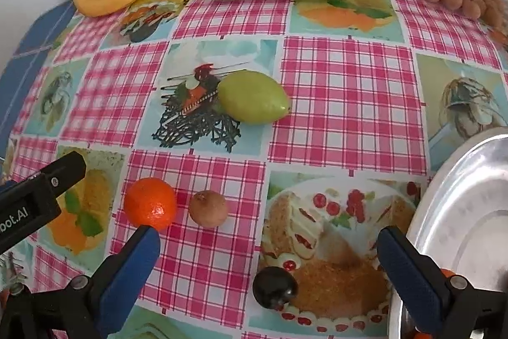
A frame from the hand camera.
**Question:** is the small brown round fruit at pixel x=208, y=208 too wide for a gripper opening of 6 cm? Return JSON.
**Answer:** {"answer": false}

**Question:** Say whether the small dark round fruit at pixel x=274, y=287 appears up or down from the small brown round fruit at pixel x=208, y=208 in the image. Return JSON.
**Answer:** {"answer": "down"}

